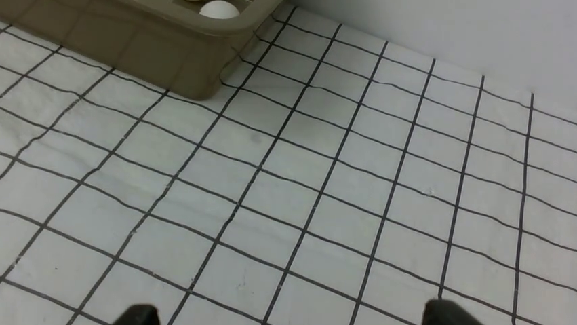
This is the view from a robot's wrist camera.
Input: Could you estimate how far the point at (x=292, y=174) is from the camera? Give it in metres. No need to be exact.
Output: 0.45 m
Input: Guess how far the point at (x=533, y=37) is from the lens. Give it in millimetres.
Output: 558 mm
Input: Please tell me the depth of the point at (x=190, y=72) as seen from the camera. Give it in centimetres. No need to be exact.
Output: 46 cm
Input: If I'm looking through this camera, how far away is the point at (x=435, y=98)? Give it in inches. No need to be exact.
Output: 22 in
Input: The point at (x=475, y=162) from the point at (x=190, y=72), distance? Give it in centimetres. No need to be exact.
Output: 24 cm
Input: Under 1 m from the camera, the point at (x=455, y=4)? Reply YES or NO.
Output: YES
